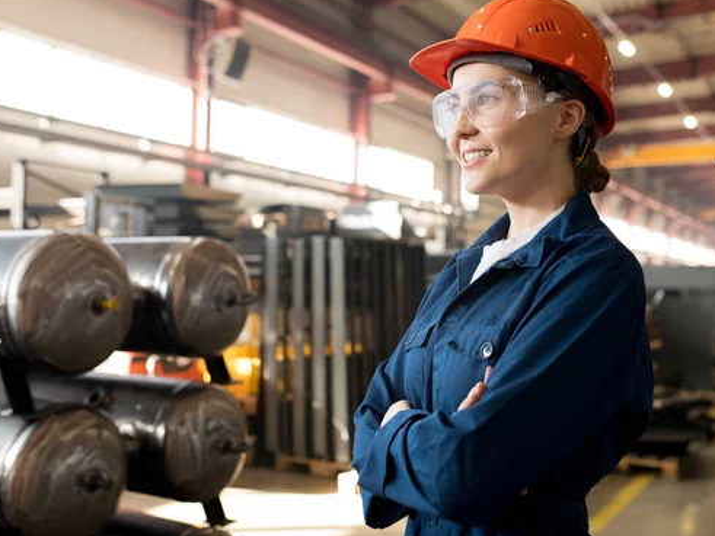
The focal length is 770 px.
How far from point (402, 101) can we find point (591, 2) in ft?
12.6

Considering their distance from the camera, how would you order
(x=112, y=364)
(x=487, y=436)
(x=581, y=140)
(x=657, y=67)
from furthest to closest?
(x=657, y=67)
(x=112, y=364)
(x=581, y=140)
(x=487, y=436)

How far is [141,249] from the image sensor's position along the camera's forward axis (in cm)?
383

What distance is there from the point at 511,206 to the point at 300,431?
5106 millimetres

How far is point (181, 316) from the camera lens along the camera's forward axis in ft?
12.0

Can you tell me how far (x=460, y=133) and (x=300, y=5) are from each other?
367 inches

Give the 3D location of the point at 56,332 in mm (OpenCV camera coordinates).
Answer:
(-1189, 256, 3045)

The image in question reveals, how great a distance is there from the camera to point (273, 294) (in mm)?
6643

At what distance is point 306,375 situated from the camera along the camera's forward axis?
21.4 feet

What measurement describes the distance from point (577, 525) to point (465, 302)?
0.47 m

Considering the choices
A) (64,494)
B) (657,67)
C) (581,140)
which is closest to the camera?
(581,140)

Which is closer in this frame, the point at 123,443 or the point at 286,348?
the point at 123,443

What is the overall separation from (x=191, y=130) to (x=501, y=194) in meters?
8.23

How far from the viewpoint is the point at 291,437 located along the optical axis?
257 inches

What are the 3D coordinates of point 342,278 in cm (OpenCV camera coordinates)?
(-12, 9, 641)

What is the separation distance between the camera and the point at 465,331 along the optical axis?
149 centimetres

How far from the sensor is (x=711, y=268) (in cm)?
1114

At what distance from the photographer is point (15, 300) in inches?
116

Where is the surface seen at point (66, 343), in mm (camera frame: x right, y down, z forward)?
(-1166, 300, 3090)

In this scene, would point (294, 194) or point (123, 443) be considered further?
point (294, 194)

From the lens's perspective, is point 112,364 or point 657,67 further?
point 657,67

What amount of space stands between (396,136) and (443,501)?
502 inches

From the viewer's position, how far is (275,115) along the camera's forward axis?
35.5 feet
